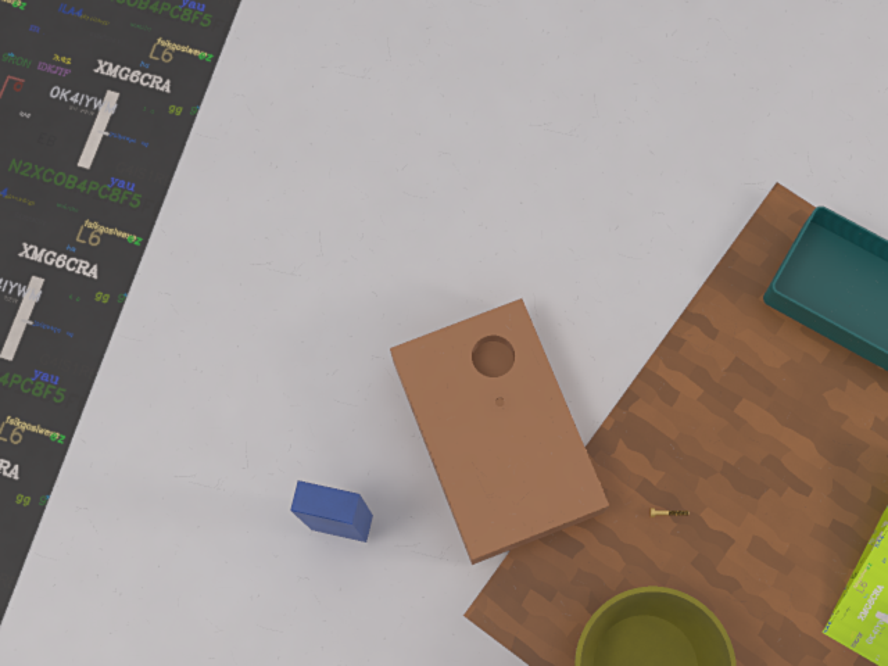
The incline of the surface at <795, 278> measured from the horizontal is 0 deg.
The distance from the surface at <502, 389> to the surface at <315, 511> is 18.7 cm.
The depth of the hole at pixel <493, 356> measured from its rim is 1.9 cm.
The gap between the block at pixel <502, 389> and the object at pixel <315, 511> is 5.9 cm.
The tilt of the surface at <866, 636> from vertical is 71 deg.
